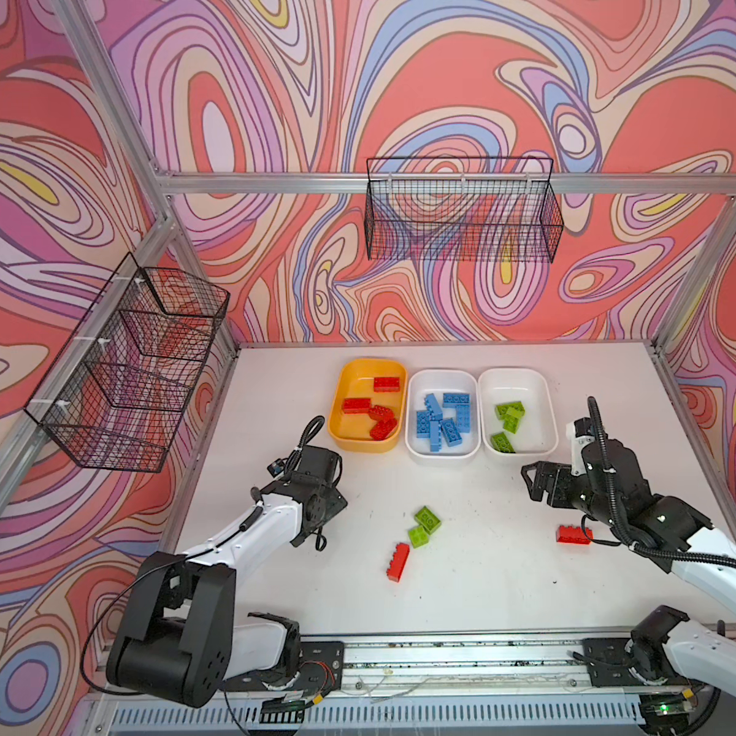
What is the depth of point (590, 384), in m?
1.16
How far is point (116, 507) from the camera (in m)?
0.81
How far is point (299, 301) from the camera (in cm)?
118.3
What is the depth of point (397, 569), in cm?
82.9
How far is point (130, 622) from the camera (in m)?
0.43
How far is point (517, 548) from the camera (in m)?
0.89
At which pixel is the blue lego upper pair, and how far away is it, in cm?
(433, 406), 107.8 cm
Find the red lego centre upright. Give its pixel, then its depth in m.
(379, 384), 1.119 m
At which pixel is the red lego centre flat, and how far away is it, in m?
(384, 422), 1.035 m
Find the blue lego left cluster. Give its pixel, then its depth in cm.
(422, 419), 105.0 cm
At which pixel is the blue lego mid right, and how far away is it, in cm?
(449, 400), 108.8 cm
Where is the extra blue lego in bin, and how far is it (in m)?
(464, 413), 1.078 m
